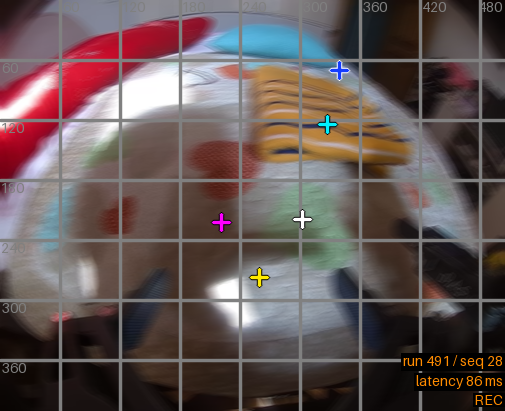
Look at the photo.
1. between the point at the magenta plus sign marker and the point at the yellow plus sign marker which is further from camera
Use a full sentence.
As for the point at the magenta plus sign marker and the point at the yellow plus sign marker, the farther away is the point at the magenta plus sign marker.
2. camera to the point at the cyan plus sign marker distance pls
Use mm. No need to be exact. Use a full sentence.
The distance between the lens and the point at the cyan plus sign marker is 187 mm.
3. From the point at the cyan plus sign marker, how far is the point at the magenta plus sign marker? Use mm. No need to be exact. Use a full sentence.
The estimated distance from the point at the magenta plus sign marker to the point at the cyan plus sign marker is 155 mm.
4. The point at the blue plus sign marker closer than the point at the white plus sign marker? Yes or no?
No
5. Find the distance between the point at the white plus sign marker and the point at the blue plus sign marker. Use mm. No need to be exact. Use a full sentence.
Measured point to point, the point at the white plus sign marker and the point at the blue plus sign marker are 788 mm apart.
